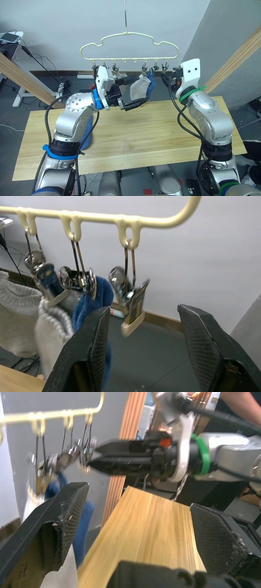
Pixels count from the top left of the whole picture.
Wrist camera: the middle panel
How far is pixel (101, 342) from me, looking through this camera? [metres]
About 0.076m from the camera.
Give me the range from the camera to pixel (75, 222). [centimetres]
16.0cm, roughly.
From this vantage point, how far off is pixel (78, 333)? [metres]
That's 0.071m.
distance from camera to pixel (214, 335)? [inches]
2.6in.
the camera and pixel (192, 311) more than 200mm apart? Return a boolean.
false
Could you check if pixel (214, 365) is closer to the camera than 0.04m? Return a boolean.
false
